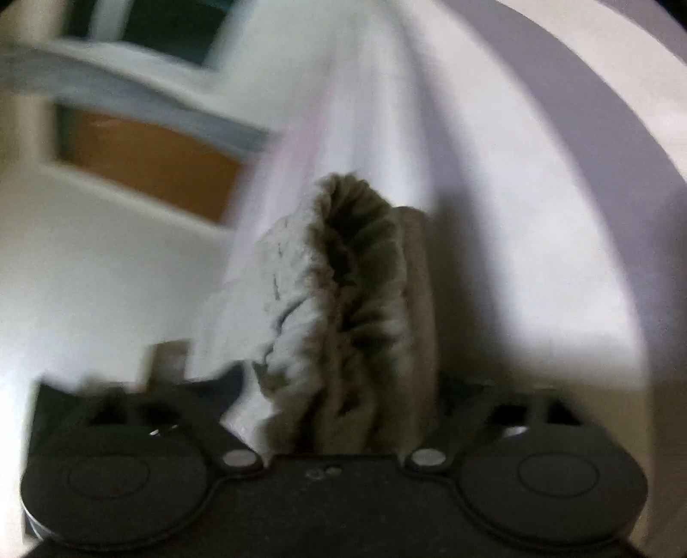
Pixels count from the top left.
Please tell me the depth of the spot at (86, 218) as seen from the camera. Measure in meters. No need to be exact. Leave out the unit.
1.7
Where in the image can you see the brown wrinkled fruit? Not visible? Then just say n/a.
n/a
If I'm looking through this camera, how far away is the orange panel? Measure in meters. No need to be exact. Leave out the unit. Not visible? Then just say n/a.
1.7
